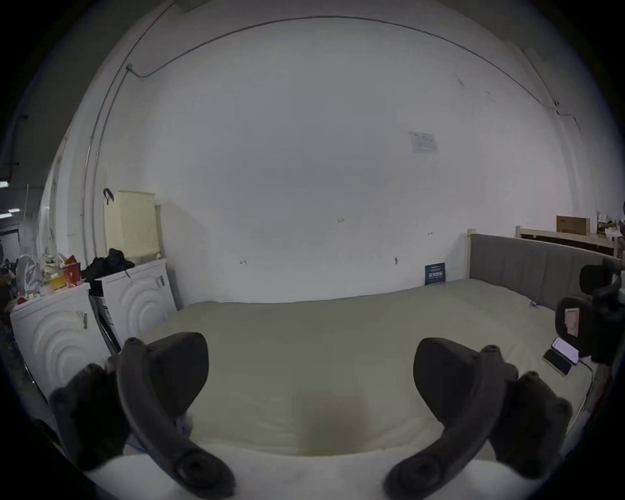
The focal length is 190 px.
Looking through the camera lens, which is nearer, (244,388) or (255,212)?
(244,388)

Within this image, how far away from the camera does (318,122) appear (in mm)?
1001

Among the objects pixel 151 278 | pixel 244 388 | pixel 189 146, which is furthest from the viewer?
pixel 189 146

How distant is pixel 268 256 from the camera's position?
3.711 ft

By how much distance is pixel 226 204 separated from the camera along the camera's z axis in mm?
1097

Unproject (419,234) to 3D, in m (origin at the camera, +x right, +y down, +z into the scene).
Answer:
(0.697, -0.107, 1.082)

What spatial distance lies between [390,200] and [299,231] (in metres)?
0.60

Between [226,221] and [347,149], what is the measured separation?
0.90 metres

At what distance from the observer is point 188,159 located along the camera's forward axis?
1054 millimetres

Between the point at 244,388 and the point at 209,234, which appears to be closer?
the point at 244,388

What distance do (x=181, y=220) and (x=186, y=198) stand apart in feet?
0.54

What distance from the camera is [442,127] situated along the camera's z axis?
3.147 ft

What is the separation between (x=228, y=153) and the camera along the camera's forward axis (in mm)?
1045

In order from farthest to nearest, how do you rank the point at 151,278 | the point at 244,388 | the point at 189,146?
the point at 189,146 > the point at 151,278 > the point at 244,388

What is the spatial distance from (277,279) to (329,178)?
702 millimetres

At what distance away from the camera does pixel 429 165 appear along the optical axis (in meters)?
1.01

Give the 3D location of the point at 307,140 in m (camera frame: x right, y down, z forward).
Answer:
(-0.034, -0.693, 1.022)

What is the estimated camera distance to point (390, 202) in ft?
3.49

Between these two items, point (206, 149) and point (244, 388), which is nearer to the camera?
point (244, 388)

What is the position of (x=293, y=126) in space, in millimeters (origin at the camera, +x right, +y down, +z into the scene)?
(-123, -800, 1009)

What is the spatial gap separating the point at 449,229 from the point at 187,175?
6.283 ft

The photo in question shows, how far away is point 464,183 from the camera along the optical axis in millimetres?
1013

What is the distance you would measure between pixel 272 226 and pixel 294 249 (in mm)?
197
